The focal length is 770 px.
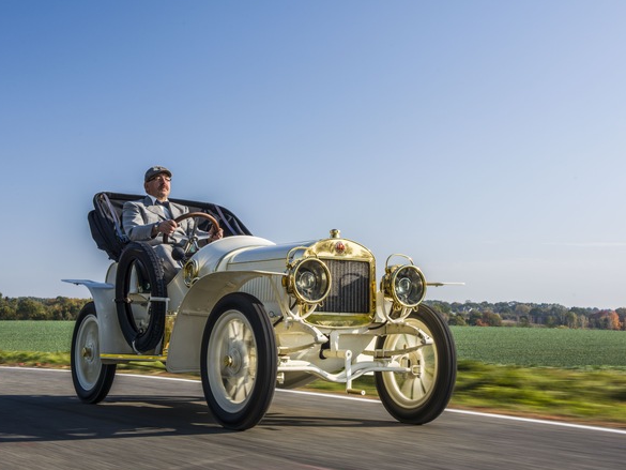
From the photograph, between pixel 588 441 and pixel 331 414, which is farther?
pixel 331 414

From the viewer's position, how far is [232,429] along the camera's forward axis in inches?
221

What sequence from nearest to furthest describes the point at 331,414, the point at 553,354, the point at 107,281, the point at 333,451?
the point at 333,451 → the point at 331,414 → the point at 107,281 → the point at 553,354

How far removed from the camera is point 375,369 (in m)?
5.97

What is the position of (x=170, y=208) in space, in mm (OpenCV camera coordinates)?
(-1565, -293, 8401)

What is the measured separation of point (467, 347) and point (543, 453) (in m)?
26.2

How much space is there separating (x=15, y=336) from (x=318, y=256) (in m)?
36.4

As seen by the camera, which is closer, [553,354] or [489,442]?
[489,442]

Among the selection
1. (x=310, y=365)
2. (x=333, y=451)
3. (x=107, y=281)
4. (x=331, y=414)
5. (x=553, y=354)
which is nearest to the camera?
(x=333, y=451)

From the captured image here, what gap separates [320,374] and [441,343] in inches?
43.8

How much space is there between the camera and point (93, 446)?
5020 mm

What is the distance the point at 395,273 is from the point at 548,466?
222 centimetres

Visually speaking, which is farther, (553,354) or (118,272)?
(553,354)

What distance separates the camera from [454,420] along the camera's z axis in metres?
6.55

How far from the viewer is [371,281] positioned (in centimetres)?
640

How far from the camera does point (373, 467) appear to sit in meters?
4.31

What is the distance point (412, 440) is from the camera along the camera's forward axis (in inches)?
211

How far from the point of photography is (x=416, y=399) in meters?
6.42

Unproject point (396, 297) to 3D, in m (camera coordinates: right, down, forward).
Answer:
(0.68, 0.50, 6.23)

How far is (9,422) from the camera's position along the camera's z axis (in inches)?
243

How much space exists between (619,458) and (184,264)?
410 centimetres

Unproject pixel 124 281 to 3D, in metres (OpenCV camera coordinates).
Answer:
(-1.87, 0.46, 7.57)

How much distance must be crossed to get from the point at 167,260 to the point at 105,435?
2.19 metres
